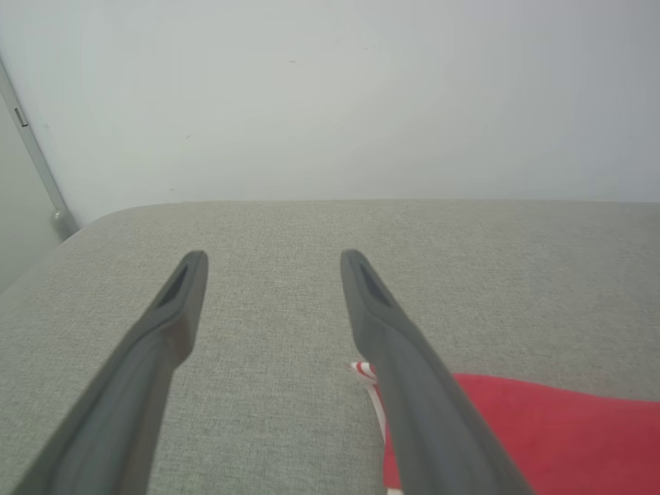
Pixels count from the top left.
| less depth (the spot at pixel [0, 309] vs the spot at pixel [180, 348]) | spot at pixel [180, 348] |
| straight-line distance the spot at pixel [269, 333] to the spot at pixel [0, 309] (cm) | 28.7 |
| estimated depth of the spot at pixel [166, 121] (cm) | 60.9 |
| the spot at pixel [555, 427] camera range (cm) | 18.5 |
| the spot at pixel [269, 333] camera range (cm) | 25.7 |
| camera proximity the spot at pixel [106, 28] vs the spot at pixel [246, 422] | spot at pixel [246, 422] |
